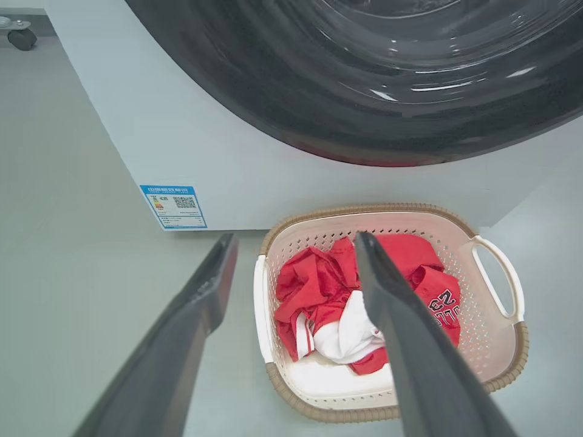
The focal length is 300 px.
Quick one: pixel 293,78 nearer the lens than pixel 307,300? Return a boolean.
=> true
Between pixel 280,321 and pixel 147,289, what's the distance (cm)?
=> 22.6cm
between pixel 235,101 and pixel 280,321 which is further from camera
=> pixel 280,321
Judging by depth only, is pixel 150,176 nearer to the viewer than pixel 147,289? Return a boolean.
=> true
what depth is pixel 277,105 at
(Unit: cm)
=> 26.8cm
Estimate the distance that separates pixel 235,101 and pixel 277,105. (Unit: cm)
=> 3.6cm
